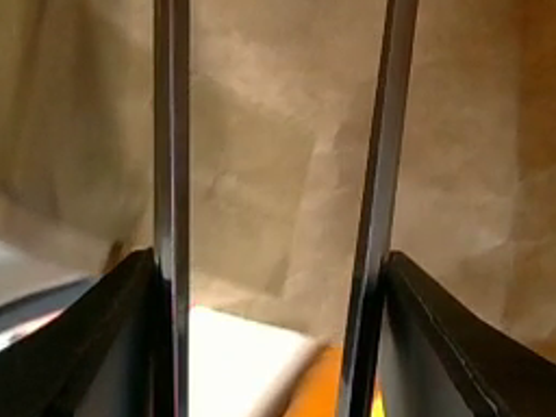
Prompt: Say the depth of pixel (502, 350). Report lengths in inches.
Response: Around 4 in.

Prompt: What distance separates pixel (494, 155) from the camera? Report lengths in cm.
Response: Roughly 21 cm.

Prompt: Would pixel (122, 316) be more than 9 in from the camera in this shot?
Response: no

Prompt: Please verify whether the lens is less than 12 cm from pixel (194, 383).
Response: no

